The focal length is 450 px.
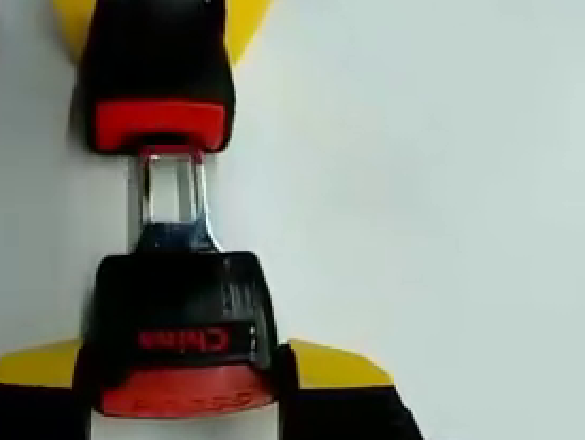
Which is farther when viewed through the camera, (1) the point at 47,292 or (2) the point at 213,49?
(2) the point at 213,49

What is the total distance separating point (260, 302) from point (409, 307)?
7.0 cm

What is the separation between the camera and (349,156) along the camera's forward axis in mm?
187

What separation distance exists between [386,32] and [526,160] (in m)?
0.106

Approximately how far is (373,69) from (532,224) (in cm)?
11.4

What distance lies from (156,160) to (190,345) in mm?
68

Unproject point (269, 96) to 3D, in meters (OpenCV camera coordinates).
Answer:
(-0.009, -0.052, 0.187)

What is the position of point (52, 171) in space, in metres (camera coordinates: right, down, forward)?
(-0.085, -0.016, 0.144)

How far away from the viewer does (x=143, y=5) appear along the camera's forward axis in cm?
15.4

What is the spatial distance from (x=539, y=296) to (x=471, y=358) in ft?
0.173

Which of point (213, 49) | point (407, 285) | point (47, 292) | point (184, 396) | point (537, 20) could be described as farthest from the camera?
point (537, 20)

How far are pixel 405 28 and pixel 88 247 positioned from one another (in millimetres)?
206

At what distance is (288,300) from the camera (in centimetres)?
15.3

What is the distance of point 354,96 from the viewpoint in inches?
7.97

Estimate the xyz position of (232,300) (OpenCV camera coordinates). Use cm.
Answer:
(-1.5, 2.2, 11.8)

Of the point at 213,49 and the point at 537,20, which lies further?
the point at 537,20

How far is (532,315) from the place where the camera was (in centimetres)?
18.4

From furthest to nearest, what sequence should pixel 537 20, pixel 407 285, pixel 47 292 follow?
1. pixel 537 20
2. pixel 407 285
3. pixel 47 292

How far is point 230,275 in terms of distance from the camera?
124 mm

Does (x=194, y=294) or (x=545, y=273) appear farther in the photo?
(x=545, y=273)

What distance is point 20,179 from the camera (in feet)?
0.454

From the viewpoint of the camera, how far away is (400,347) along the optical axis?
0.159 metres

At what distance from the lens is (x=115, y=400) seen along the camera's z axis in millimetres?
101
